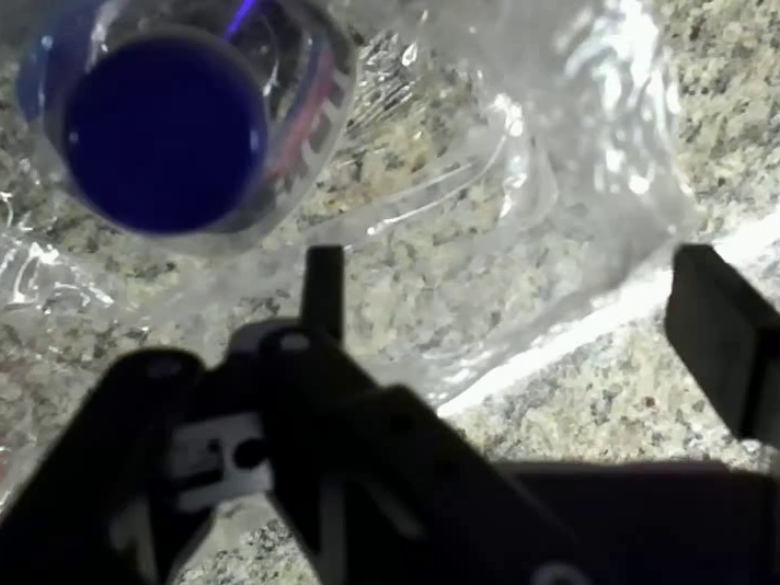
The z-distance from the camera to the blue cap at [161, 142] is 4.8 in.
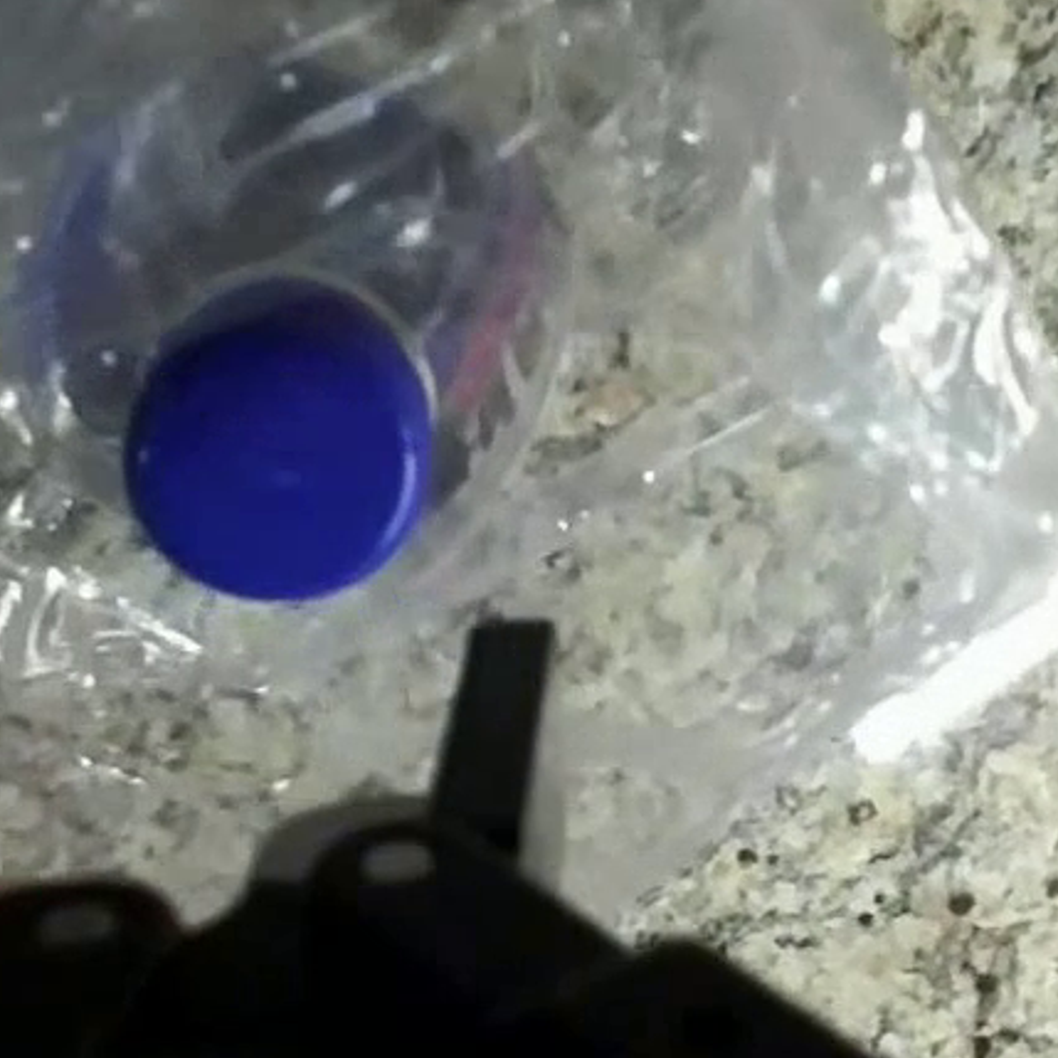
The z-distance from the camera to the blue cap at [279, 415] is 7.1 in.
